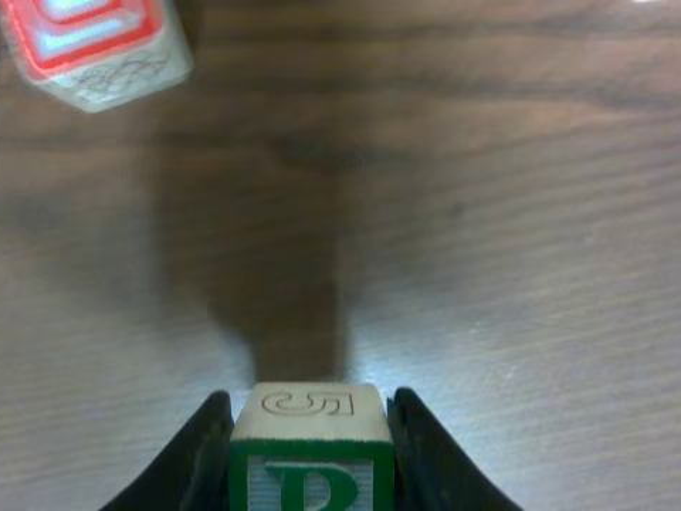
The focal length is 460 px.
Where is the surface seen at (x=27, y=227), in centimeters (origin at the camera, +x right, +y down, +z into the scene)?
(-8.7, -0.8, 12.1)

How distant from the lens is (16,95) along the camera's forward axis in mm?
117

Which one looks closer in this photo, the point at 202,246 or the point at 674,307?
the point at 202,246

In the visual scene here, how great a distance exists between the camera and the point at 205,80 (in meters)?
0.123

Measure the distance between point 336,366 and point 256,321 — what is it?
0.090 feet

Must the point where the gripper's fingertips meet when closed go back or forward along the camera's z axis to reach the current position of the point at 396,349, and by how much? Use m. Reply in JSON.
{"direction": "forward", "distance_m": 0.043}

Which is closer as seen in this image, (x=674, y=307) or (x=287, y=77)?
(x=287, y=77)

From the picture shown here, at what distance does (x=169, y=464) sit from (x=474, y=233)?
0.104m

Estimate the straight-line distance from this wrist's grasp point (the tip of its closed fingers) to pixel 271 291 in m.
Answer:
0.045

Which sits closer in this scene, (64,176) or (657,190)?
(64,176)

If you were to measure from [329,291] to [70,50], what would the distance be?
0.086m

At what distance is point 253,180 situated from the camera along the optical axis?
12.8 centimetres

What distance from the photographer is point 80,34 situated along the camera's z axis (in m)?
0.091

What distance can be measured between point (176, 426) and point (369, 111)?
0.350 ft

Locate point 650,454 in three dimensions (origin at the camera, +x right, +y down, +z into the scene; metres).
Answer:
(0.097, 0.063, 0.152)

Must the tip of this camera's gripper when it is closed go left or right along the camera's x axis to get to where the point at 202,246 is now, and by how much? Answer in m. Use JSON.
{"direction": "left", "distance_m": 0.030}

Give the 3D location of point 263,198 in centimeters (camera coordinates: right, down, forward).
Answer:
(-2.2, -1.6, 12.8)

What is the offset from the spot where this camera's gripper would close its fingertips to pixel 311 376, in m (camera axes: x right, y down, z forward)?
(0.000, 0.002, 0.041)

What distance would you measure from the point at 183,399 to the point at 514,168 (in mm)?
117

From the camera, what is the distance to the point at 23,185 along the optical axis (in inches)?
4.70

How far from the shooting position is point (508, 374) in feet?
0.470

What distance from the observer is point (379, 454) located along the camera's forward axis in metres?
0.078

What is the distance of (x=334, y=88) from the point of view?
0.128m

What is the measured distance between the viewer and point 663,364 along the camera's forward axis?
15.0cm

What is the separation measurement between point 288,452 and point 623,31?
0.144 m
